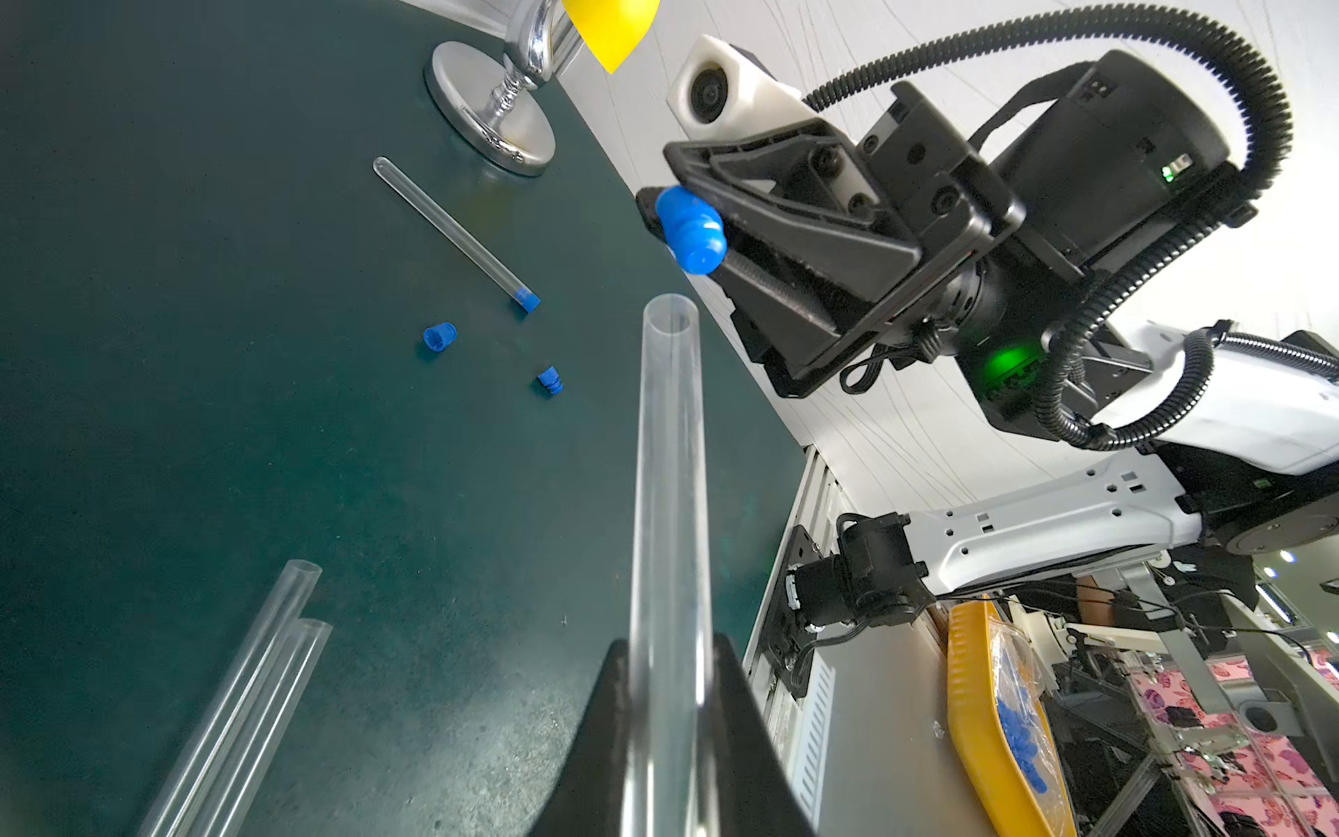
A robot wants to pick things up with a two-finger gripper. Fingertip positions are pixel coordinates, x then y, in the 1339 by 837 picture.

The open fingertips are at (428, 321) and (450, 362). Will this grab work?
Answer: Yes

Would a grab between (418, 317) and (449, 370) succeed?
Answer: Yes

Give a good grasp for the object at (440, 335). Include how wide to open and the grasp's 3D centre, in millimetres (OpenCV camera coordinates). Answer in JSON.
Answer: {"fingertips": [[425, 319], [455, 363]], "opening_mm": 37, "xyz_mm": [-164, -43, 348]}

